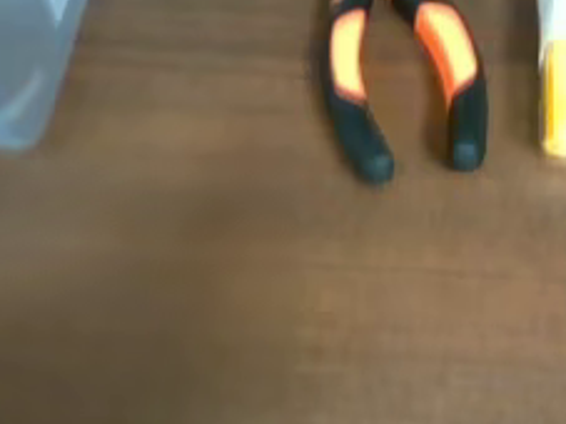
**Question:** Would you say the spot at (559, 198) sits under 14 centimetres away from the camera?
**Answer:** no

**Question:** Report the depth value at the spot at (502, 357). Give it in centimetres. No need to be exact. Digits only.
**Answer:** 24

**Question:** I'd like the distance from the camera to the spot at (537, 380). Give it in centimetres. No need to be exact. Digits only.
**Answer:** 24

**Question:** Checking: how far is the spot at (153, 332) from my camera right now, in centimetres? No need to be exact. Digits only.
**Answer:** 25

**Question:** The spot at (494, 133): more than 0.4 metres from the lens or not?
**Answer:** no

